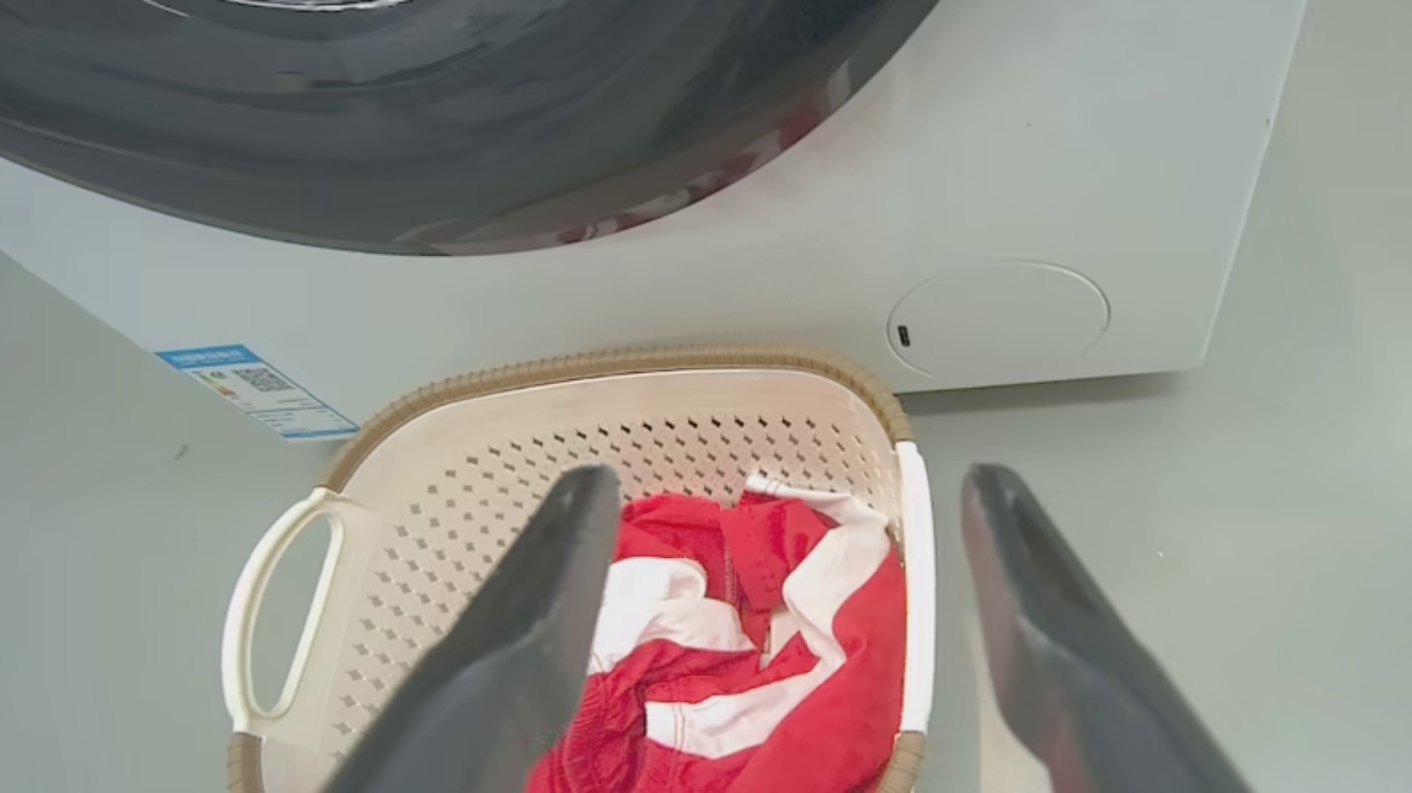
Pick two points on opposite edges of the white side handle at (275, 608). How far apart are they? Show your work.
Actual size ≈ 11.0 cm
Endpoints: (238, 731), (311, 493)
Size in the image = √((311 - 238)² + (731 - 493)²) = 249 px
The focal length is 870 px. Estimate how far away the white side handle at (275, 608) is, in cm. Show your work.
Depth = focal length × actual size / size in the image = 870 × 11.0 / 249 = 38.4 cm
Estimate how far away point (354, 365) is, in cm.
51.0
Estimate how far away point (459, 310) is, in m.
0.456
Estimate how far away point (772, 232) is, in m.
0.399
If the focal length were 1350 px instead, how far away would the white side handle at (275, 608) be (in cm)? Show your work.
Depth = focal length × actual size / size in the image = 1350 × 11.0 / 249 = 59.6 cm
